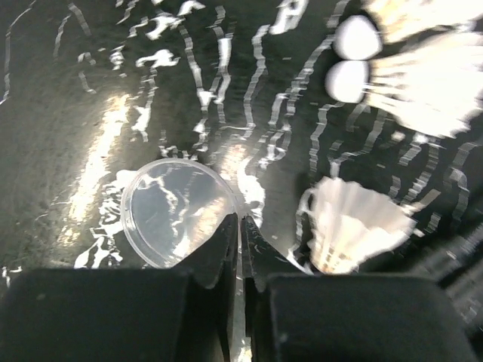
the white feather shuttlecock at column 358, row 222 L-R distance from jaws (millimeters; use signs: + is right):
+72
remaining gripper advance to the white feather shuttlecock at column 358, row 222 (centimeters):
1.6
